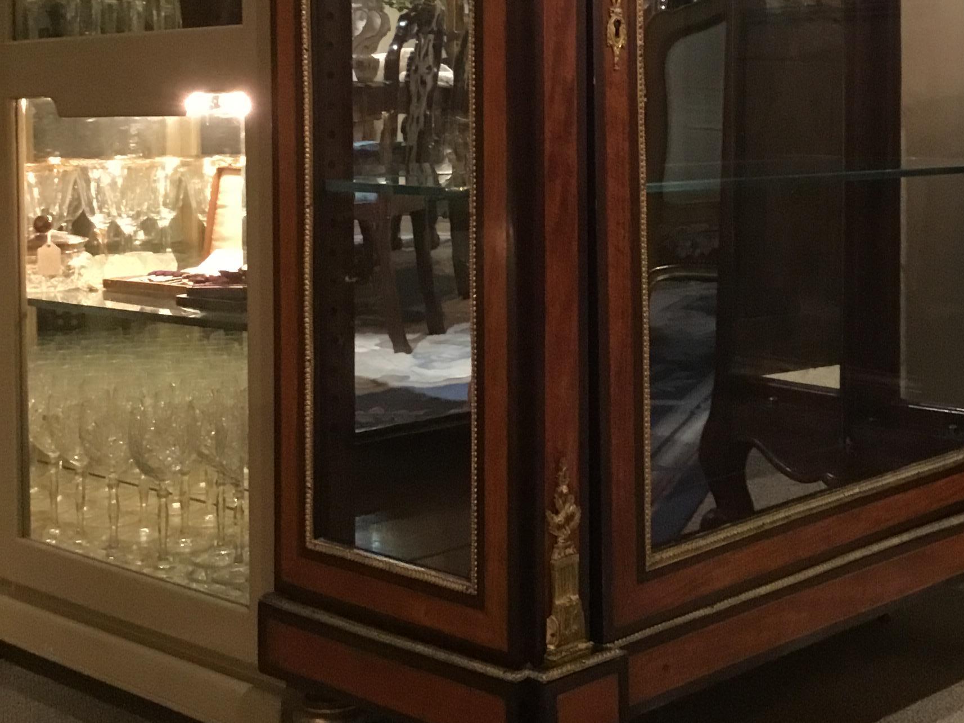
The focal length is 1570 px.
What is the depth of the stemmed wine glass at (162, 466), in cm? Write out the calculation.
Edge pixels: (157, 394), (162, 569)
True size ≈ 24.3 cm
Size in the image = √((162 - 157)² + (569 - 394)²) = 175 px
Distance = focal length × true size / size in the image = 1570 × 24.3 / 175 = 218.0 cm
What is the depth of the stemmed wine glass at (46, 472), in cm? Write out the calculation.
Edge pixels: (43, 387), (46, 540)
True size ≈ 22.9 cm
Size in the image = √((46 - 43)² + (540 - 387)²) = 153 px
Distance = focal length × true size / size in the image = 1570 × 22.9 / 153 = 235.0 cm
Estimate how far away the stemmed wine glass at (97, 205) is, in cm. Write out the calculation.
Edge pixels: (98, 159), (102, 250)
True size ≈ 13.3 cm
Size in the image = √((102 - 98)² + (250 - 159)²) = 91 px
Distance = focal length × true size / size in the image = 1570 × 13.3 / 91 = 229.5 cm
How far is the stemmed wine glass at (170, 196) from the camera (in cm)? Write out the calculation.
Edge pixels: (167, 156), (167, 247)
True size ≈ 12.5 cm
Size in the image = 247 - 156 = 91 px
Distance = focal length × true size / size in the image = 1570 × 12.5 / 91 = 215.7 cm
